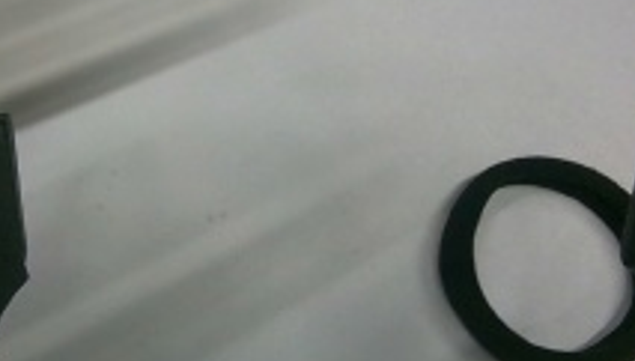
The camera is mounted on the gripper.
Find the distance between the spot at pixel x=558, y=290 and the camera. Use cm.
14 centimetres
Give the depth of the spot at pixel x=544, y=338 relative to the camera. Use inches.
5 inches
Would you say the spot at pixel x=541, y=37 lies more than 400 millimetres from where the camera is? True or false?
false
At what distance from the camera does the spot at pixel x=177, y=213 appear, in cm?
14 centimetres
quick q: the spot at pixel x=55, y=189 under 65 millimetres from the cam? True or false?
false
